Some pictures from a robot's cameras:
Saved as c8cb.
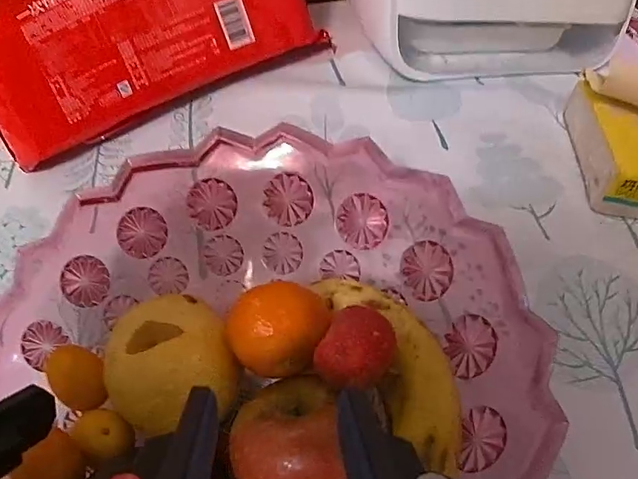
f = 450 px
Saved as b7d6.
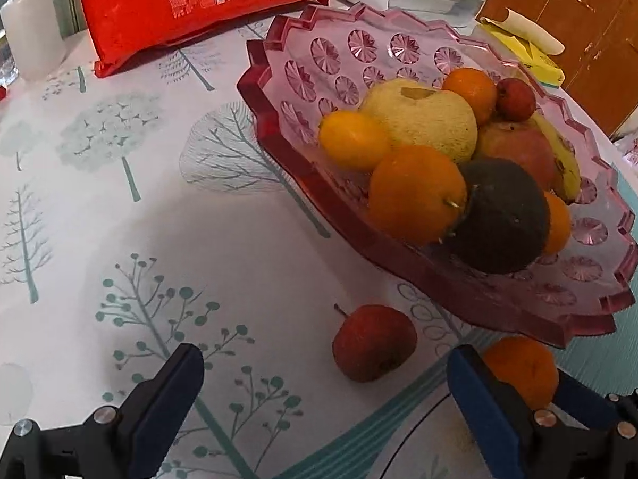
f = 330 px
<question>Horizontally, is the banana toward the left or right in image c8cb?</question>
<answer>right</answer>
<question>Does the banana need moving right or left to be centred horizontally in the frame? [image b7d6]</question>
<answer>left</answer>
